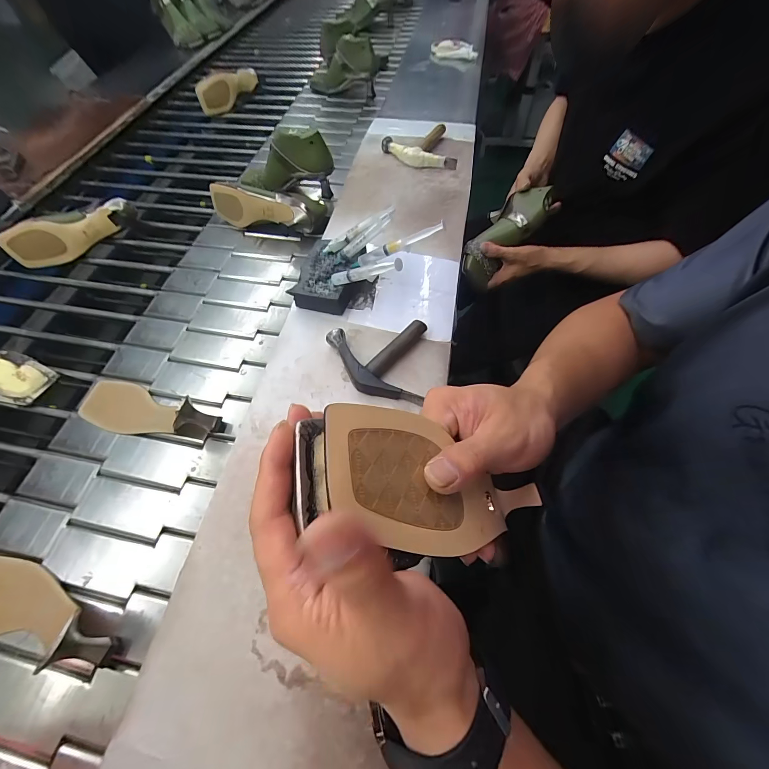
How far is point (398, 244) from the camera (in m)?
0.469
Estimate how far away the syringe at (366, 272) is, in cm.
45.7
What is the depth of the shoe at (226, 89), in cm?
98.2
